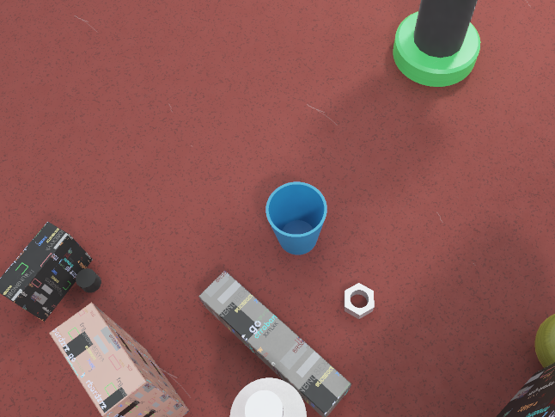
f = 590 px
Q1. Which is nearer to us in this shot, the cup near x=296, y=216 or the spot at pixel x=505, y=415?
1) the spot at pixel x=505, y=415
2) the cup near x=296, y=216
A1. 1) the spot at pixel x=505, y=415

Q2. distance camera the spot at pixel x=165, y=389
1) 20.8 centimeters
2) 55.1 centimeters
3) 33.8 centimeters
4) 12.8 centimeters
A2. 2) 55.1 centimeters

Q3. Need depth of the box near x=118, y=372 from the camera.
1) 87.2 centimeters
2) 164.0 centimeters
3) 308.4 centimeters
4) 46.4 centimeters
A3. 4) 46.4 centimeters

